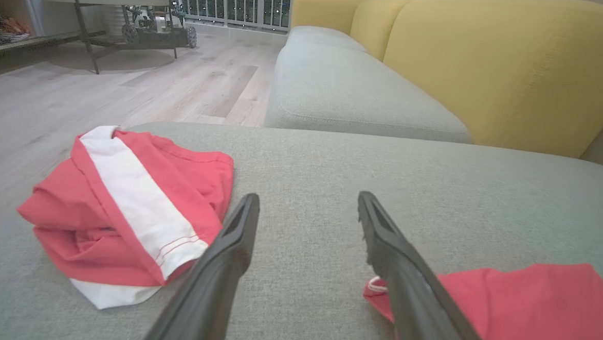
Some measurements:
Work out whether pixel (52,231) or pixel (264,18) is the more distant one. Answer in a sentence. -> Pixel (264,18) is deeper.
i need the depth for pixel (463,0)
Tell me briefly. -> Estimated at 86.1 centimeters.
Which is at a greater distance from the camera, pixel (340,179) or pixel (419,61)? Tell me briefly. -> Farther: pixel (419,61)
